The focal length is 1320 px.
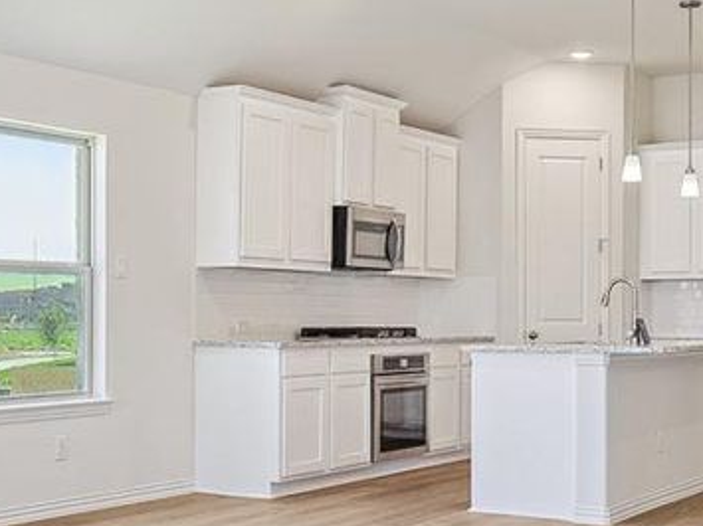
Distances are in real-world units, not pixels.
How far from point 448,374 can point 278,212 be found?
202 centimetres

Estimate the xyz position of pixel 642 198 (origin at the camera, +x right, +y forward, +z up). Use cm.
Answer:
(217, 997, 48)

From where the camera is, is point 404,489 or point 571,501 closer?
point 571,501

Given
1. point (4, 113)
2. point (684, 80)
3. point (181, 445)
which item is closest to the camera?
point (4, 113)

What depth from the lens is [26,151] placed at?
21.8 feet

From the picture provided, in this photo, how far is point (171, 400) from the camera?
7.38m

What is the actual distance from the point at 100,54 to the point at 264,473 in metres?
2.44

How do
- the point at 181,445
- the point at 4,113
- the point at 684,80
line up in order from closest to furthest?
1. the point at 4,113
2. the point at 181,445
3. the point at 684,80

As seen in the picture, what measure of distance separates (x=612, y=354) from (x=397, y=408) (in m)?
2.27

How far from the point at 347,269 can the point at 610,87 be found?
8.83 feet

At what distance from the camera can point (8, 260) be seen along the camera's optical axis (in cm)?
648

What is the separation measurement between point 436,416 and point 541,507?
2.31 metres

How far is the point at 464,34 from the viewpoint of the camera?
8.44 meters

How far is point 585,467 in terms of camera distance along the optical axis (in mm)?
6463

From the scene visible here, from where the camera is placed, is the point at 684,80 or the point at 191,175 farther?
the point at 684,80

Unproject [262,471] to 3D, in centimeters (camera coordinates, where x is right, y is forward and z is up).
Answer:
(-50, 728, -116)

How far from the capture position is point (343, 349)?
25.8 feet

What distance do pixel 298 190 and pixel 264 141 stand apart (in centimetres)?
42

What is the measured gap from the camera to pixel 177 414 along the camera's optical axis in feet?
24.3

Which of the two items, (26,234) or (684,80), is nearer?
(26,234)

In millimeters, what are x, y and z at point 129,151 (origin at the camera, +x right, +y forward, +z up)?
(-1198, 7094, 602)

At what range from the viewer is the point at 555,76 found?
9.67m

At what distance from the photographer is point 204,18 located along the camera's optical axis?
6858 millimetres
